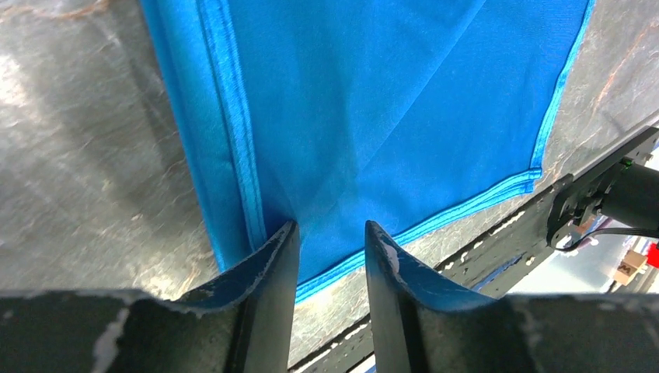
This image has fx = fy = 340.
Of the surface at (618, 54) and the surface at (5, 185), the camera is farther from the surface at (618, 54).
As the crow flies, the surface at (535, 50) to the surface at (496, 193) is 0.094m.
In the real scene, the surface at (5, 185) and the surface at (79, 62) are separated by 0.040m, point to point.
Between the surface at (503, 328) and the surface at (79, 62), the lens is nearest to the surface at (503, 328).
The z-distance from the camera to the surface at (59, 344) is 0.031m.
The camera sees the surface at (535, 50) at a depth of 0.195m.
